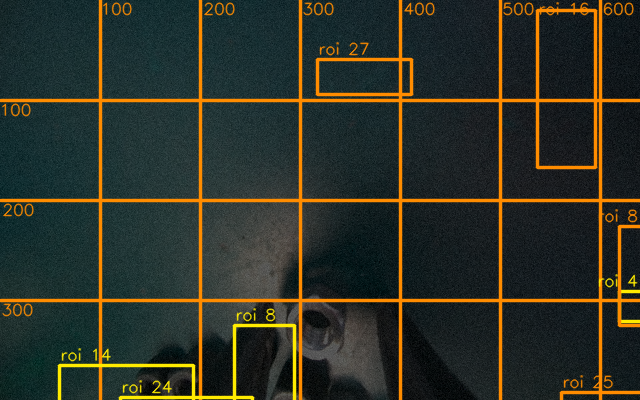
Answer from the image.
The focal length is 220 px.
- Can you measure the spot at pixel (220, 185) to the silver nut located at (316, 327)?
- Approx. 7.3 centimetres
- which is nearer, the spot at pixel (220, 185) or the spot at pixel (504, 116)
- The spot at pixel (504, 116)
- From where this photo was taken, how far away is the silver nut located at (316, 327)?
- Approx. 9.8 centimetres
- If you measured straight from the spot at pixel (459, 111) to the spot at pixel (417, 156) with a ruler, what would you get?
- Approx. 2.1 centimetres
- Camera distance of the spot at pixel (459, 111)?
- Approx. 8.4 centimetres
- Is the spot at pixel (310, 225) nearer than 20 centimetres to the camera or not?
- Yes
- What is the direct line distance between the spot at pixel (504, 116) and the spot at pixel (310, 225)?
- Approx. 8.3 centimetres
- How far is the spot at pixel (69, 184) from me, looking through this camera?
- Approx. 12.0 centimetres
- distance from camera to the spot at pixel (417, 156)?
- Approx. 8.8 centimetres
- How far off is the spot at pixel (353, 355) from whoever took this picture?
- Approx. 10.1 centimetres
